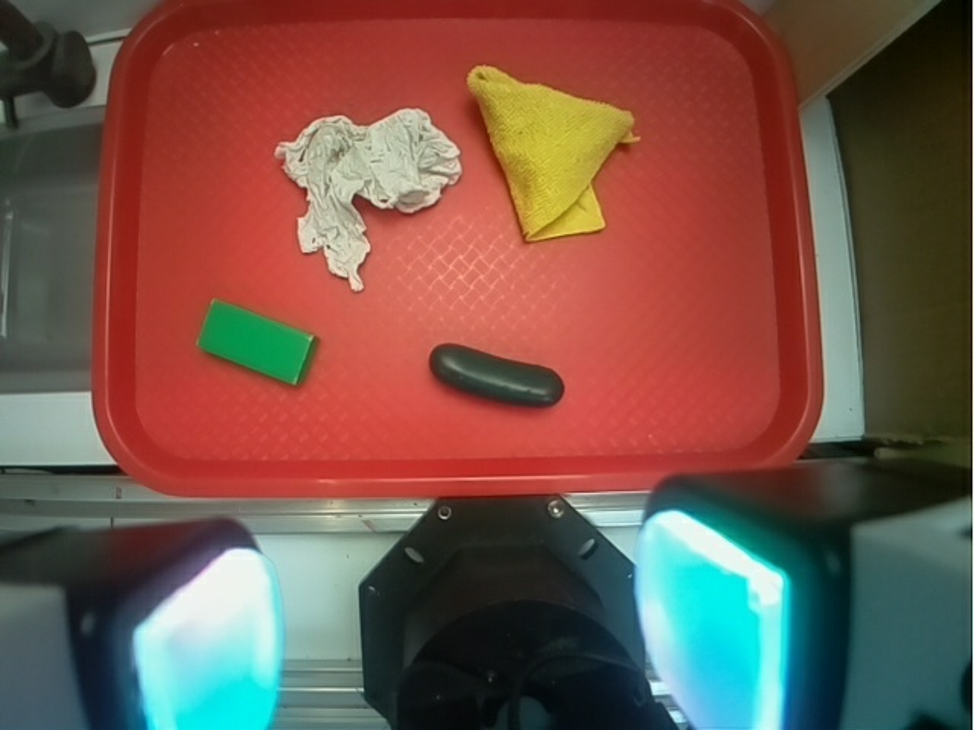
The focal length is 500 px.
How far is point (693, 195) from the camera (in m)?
0.29
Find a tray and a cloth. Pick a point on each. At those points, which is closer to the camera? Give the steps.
Tray: pixel (731, 303), depth ≈ 28.5 cm
Cloth: pixel (547, 146), depth ≈ 25.8 cm
Comparison: 25.8 < 28.5
Answer: cloth
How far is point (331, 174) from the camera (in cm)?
26.5
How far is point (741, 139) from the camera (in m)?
0.29
